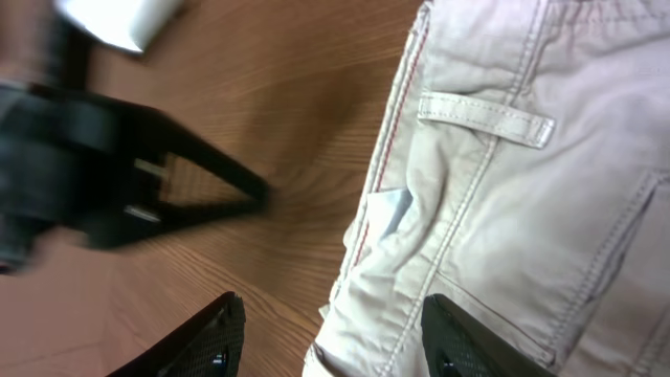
Distance the end effector must still advance to draw even with the cloth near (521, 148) in mm?
Answer: 108 mm
Should the arm shift up or down, in the image from its camera, to be aimed at the cloth?
Answer: up
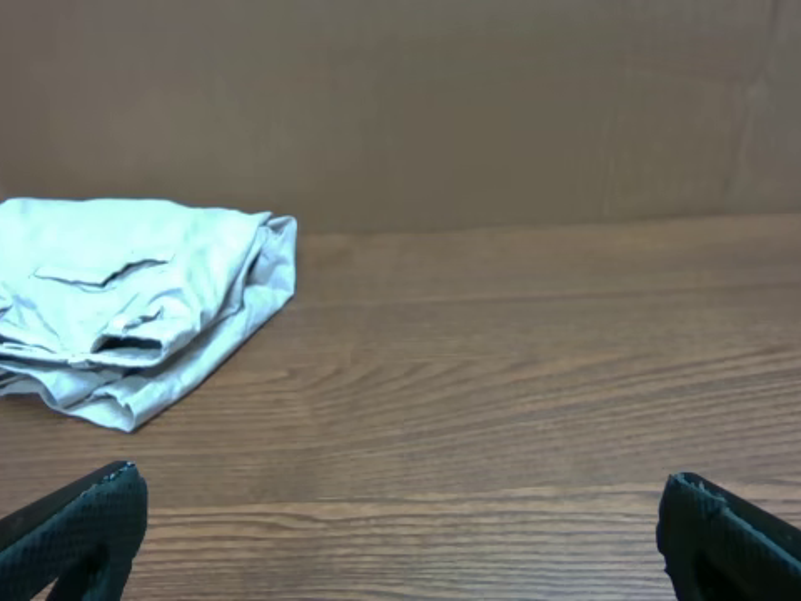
Distance the end effector must still advance to draw even with the cloth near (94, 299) in mm?
Answer: 311 mm
